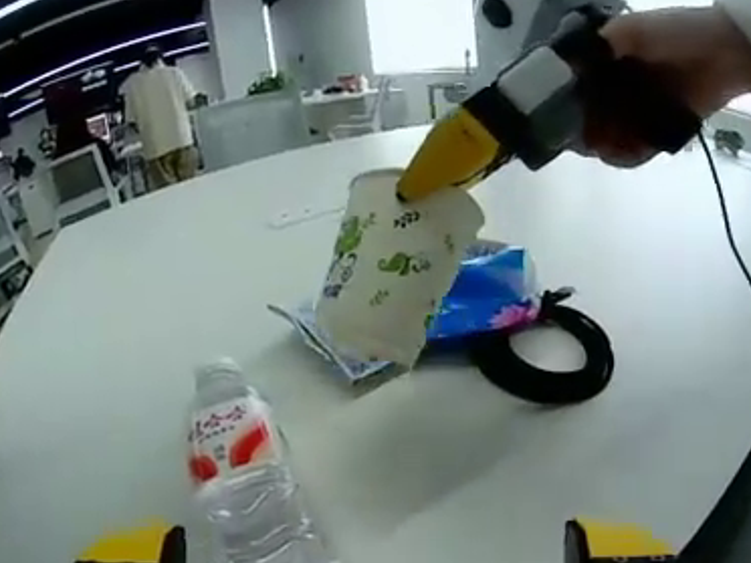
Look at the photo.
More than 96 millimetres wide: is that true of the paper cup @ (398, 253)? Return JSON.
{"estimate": false}
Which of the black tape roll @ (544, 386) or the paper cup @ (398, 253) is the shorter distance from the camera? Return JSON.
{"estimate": "paper cup"}
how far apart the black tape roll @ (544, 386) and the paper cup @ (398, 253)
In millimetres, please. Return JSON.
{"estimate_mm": 141}
